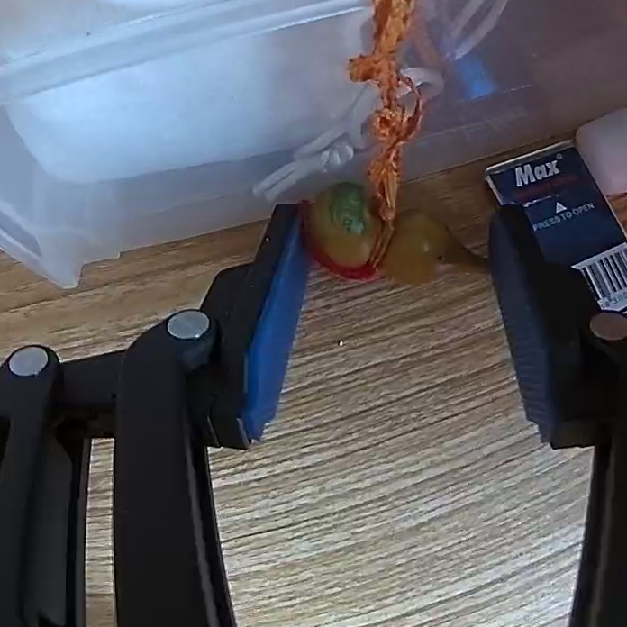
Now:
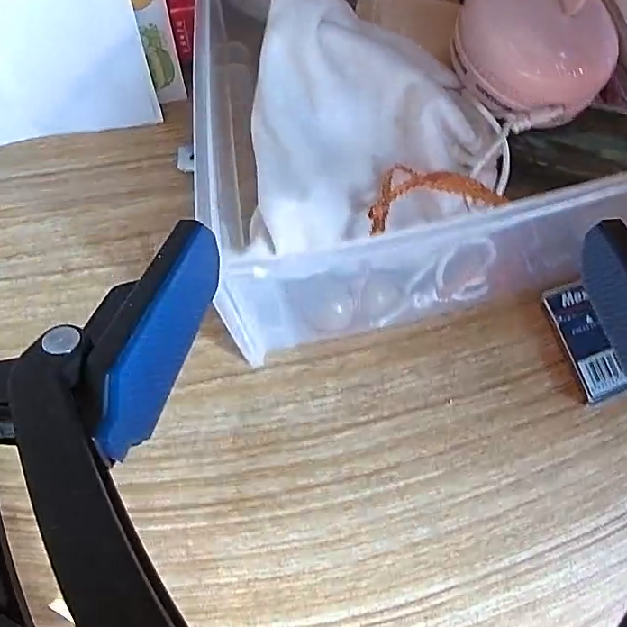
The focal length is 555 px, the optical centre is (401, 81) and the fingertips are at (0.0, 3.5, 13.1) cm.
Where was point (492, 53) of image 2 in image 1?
out of view
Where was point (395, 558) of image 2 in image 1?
[261, 584]
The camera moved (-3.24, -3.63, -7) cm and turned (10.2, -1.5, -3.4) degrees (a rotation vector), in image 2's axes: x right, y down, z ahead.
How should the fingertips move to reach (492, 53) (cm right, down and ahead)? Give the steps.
Same point in image 1: out of view, so can't triangulate
Depth ≈ 18.8 cm
Right of the camera = (x - centre x) * depth / focal length = (492 - 401) * 18.8 / 555 = 3.1 cm
Down from the camera = (y - centre y) * depth / focal length = (53 - 81) * 18.8 / 555 = -0.9 cm
From the fingertips = (right, down, depth) - fingertips = (3.1, -0.9, 18.8) - (0.0, 3.5, 13.1) = (3.1, -4.4, 5.7) cm
Between the fingers? no
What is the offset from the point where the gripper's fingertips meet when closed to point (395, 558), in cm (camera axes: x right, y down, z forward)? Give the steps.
Same point in image 1: (261, 584)
Lens distortion: large, but it mostly cancels out here
Corrected for the turn = (261, 584) rotated by (-10.2, 1.5, 3.4) degrees = (210, 784)
Shift in y = 784 - 558 = 226 px
Pixels from centre = 784 - 81 = 703 px
Depth = (focal length * move down - pixels from centre * move ahead) / shift = (555 * (-3.63) - 703 * (-7)) / 226 = (-2014.65 - (-4921)) / 226 = 2906.35 / 226 = 12.9 cm
Right of the camera ≈ -0.2 cm
Down from the camera ≈ 15.4 cm
From the fingertips = (right, down, depth) - fingertips = (-0.2, 15.4, 12.9) - (0.0, 3.5, 13.1) = (-0.2, 11.9, -0.2) cm
Between the fingers? no
